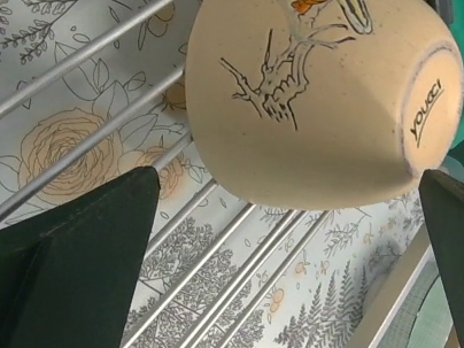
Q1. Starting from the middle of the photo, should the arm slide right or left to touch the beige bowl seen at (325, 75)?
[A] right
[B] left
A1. A

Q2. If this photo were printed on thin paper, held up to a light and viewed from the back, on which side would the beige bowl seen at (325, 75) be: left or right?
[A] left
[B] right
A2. A

